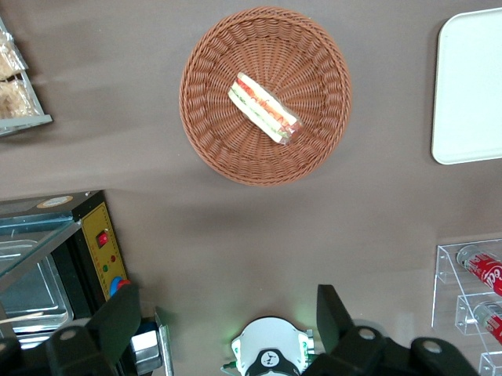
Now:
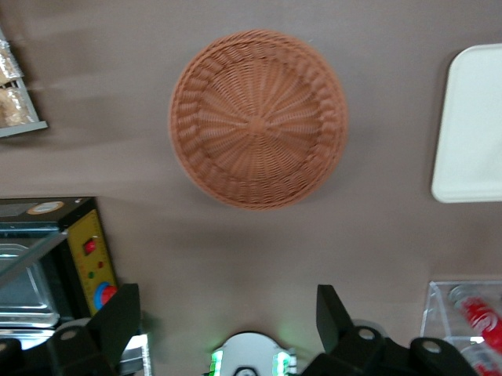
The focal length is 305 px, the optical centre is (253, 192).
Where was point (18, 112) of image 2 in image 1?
[24, 104]
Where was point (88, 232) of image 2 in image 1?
[100, 224]
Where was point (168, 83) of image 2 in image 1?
[174, 68]
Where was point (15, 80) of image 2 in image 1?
[19, 72]
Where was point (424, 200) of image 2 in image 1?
[426, 164]
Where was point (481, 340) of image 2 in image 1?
[492, 293]
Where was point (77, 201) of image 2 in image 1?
[86, 194]
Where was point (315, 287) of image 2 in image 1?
[329, 262]
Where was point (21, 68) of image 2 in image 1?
[25, 61]
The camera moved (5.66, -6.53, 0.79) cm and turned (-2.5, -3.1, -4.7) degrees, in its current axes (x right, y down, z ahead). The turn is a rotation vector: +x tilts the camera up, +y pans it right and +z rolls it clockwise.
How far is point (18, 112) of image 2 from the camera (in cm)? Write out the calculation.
In image 1: (24, 104)
Lens distortion: small
Corrected for the turn = (24, 104) rotated by (2.5, 3.1, 4.7) degrees = (54, 76)
Parallax in x = 54 - 18 = 36 px
Pixels from centre = 54 - 253 = -199 px
Depth = (focal length * move right - pixels from centre * move ahead) / parallax = (305 * 5.66 - (-199) * 0.79) / 36 = (1726.3 - (-157.21)) / 36 = 1883.51 / 36 = 52.3 cm
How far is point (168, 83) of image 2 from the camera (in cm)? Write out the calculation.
In image 1: (174, 68)
Lens distortion: small
Corrected for the turn = (174, 68) rotated by (2.5, 3.1, 4.7) degrees = (201, 48)
Parallax in y = 48 - 83 = -35 px
Pixels from centre = 48 - 192 = -144 px
Depth = (focal length * move down - pixels from centre * move ahead) / parallax = (305 * (-6.53) - (-144) * 0.79) / (-35) = (-1991.65 - (-113.76)) / (-35) = -1877.89 / (-35) = 53.7 cm
